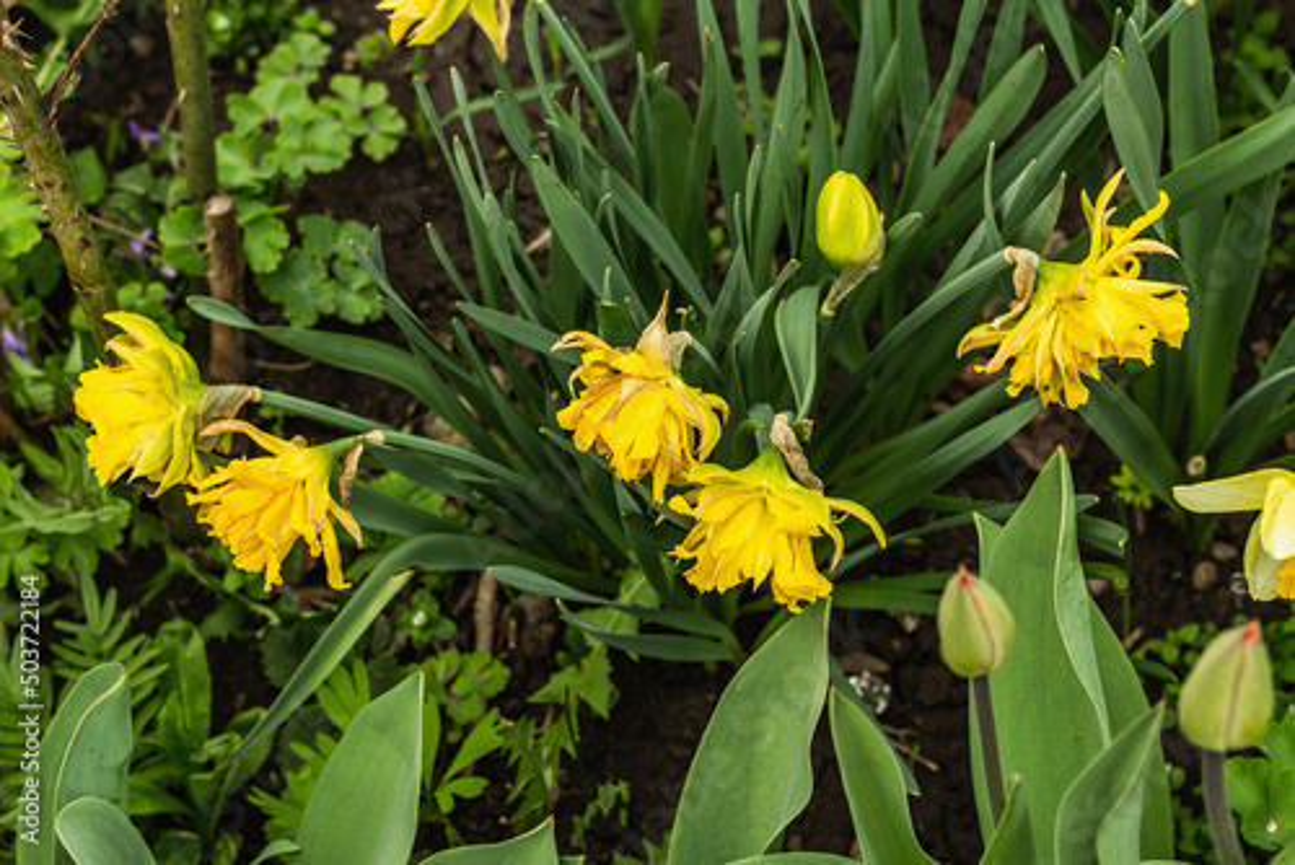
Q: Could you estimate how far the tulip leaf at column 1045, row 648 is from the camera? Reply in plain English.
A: 0.700 m.
